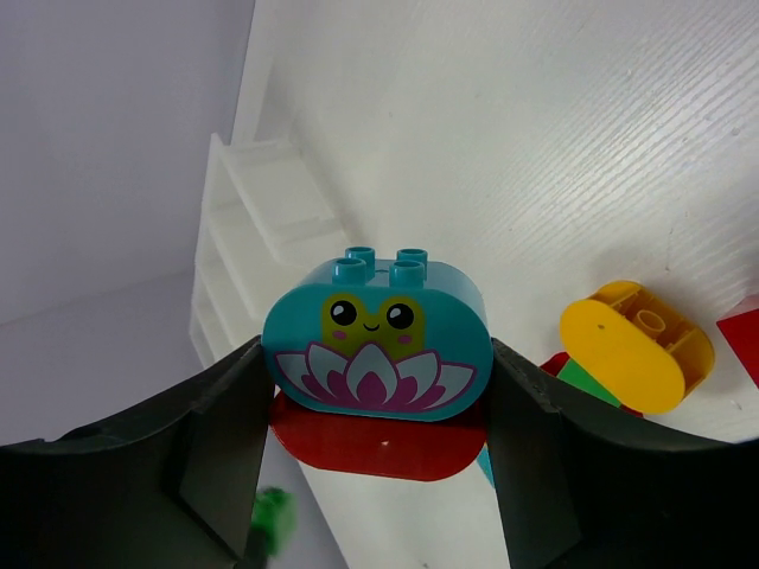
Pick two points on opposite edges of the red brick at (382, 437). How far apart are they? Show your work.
Physical span ≈ 6.0 cm
Endpoints: (274, 432), (484, 443)
Apparent span = √((484 - 274)² + (443 - 432)²) = 210 px
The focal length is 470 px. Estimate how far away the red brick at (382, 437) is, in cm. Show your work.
Depth = focal length × physical span / apparent span = 470 × 6.0 / 210 = 13.4 cm
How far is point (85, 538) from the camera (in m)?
0.058
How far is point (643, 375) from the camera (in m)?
0.206
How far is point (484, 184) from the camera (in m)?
0.288
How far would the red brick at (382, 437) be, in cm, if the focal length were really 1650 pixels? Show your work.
Depth = focal length × physical span / apparent span = 1650 × 6.0 / 210 = 47.1 cm
